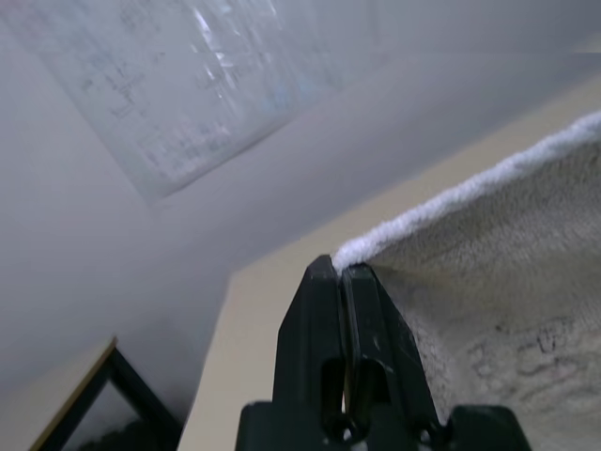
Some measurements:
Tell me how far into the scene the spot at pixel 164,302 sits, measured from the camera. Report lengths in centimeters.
128 cm

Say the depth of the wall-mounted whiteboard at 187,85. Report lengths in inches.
39 in

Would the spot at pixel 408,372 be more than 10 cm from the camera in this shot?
No

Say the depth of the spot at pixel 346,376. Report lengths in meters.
0.08 m

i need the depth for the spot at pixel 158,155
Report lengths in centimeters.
108 cm

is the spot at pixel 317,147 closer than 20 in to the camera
No

